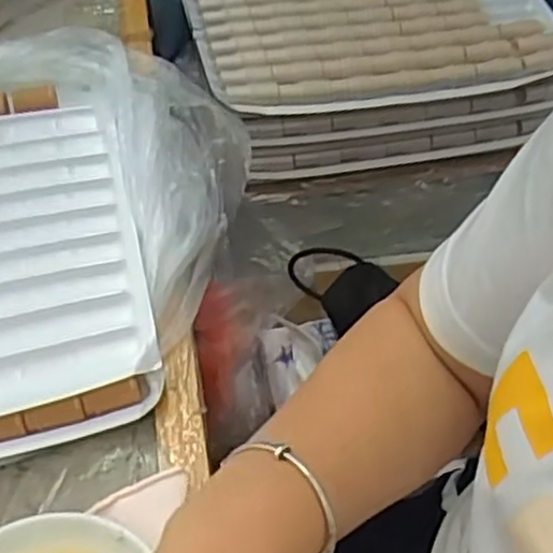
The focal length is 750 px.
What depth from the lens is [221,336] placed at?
2.518 feet

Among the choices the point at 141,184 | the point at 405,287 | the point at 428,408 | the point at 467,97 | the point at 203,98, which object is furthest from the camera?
the point at 467,97

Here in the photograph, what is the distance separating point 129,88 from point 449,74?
0.403 m

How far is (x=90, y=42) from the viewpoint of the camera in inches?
25.07

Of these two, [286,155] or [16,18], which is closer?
[16,18]

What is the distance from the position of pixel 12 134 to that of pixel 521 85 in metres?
0.567

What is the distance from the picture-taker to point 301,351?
2.733 ft

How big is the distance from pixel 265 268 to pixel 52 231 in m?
0.422

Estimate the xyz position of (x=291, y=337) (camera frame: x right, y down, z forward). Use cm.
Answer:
(1.8, 6.9, 84.6)

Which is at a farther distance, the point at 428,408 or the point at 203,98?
the point at 203,98

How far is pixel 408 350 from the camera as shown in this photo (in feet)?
1.256

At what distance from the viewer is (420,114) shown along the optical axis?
860mm

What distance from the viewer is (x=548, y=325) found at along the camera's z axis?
26.9 cm

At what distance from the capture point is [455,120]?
0.887 metres

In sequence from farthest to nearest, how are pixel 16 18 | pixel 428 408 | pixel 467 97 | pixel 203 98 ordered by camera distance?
pixel 467 97 → pixel 16 18 → pixel 203 98 → pixel 428 408

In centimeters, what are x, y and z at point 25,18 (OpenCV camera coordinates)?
(-25.5, -26.3, 77.7)

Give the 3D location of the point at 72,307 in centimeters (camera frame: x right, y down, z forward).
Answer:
(-13.3, 2.0, 50.0)

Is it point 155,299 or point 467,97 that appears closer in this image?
point 155,299

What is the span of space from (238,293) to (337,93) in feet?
0.824

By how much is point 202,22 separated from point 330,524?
2.361ft

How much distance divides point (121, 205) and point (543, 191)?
337 mm

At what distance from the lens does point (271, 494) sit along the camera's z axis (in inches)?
12.18

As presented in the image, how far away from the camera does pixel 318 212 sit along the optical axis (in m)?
0.934
